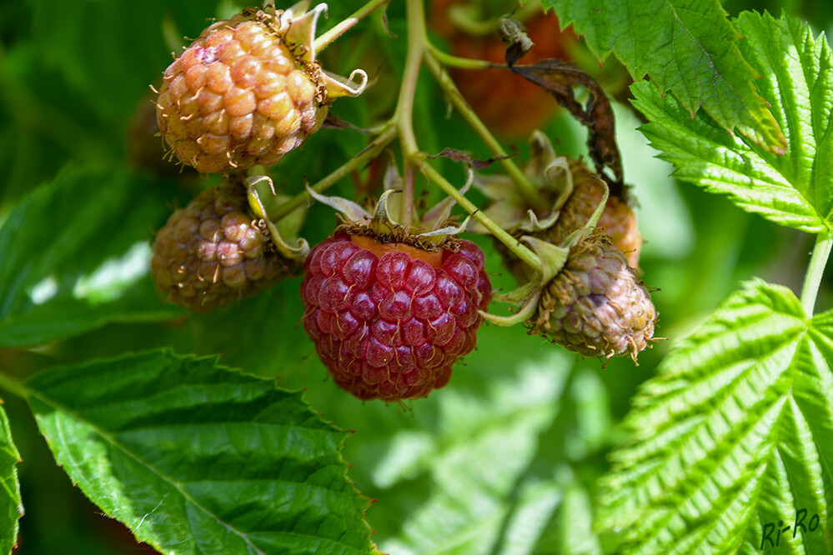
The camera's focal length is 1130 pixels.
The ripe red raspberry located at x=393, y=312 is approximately 1.8 cm in width.
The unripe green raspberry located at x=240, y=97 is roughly 1.4 cm across.
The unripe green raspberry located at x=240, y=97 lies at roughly 10.9 cm from the camera.
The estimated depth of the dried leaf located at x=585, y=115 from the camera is 12.6 cm.
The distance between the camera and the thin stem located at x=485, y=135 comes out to 12.7 cm.
